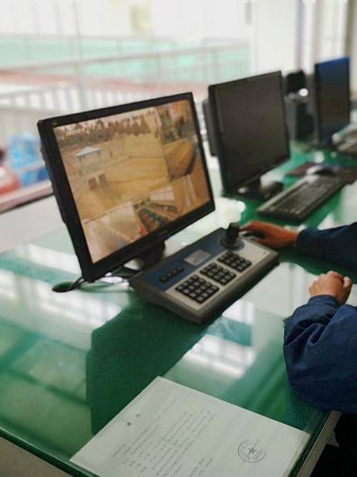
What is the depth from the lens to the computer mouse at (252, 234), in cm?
142.1
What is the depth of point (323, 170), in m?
2.024
